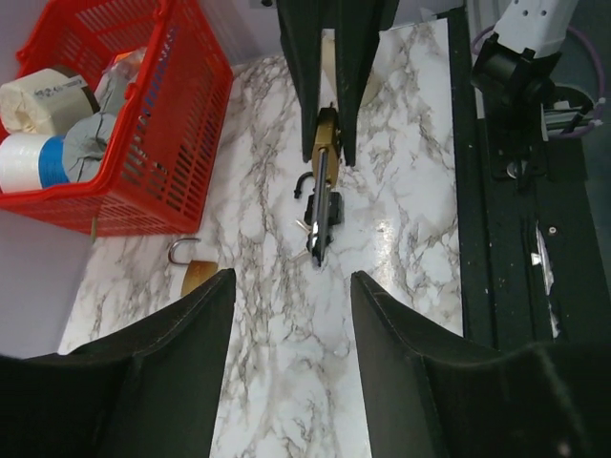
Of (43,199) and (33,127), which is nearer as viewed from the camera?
(43,199)

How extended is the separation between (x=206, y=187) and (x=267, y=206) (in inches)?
5.46

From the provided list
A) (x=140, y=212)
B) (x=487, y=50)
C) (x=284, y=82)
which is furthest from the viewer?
(x=284, y=82)

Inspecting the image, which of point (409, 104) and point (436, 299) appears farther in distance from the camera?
point (409, 104)

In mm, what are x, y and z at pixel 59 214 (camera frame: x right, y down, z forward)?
(-408, -32, 608)

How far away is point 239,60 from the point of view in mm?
839

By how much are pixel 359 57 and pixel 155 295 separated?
61.5 centimetres

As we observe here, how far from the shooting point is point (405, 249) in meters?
0.54

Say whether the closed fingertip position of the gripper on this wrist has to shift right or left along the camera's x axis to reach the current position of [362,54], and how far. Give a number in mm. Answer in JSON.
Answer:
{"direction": "right", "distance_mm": 30}

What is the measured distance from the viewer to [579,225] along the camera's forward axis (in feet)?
1.54

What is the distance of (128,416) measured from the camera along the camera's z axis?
0.216 feet

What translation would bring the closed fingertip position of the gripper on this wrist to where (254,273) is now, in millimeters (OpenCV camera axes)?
(-81, 46, 463)

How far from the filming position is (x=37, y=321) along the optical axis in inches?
26.58

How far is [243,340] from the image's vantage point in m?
0.57

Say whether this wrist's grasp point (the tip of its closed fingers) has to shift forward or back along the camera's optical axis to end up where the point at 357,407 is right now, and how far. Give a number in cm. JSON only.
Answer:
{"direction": "forward", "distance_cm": 33.3}

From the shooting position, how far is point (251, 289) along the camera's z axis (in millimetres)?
601

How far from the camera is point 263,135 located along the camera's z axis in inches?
28.32

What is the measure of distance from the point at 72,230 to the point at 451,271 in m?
0.71

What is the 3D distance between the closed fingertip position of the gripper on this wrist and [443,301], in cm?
39.9

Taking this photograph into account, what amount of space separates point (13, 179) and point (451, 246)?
639 millimetres

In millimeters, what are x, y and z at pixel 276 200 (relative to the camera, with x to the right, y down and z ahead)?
(-55, -57, 651)

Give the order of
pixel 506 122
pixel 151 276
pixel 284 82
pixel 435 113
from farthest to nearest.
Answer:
pixel 284 82, pixel 151 276, pixel 435 113, pixel 506 122

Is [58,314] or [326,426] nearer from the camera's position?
[326,426]

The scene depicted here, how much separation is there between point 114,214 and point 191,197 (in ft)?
0.42

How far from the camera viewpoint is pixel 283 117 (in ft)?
2.37

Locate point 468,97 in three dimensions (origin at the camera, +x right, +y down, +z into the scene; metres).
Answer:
(0.259, -0.219, 0.599)

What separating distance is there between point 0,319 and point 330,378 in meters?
0.56
